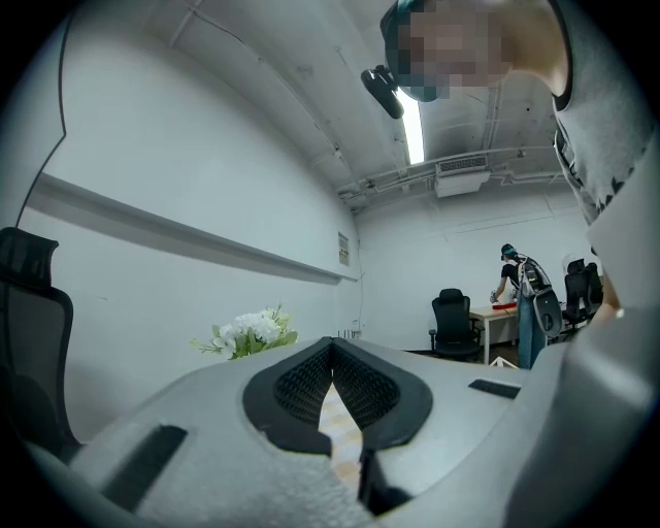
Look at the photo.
- Which lies at a shorter distance from the camera: the spot at pixel (333, 149) or the spot at pixel (209, 166)?
[A] the spot at pixel (333, 149)
[B] the spot at pixel (209, 166)
- B
- Taking depth into account, what's the distance between the spot at pixel (381, 298) and the spot at pixel (348, 325)?
[A] 0.83 m
[B] 1.58 m
- A
- Work out how far the spot at pixel (437, 304) is from the spot at pixel (333, 149).
[A] 3.56 m
[B] 1.76 m
[C] 2.50 m
- C
- From this vantage point, how far off is the spot at pixel (437, 304)?
[A] 2.59 m
[B] 1.28 m
[C] 0.90 m
[D] 1.82 m
- D
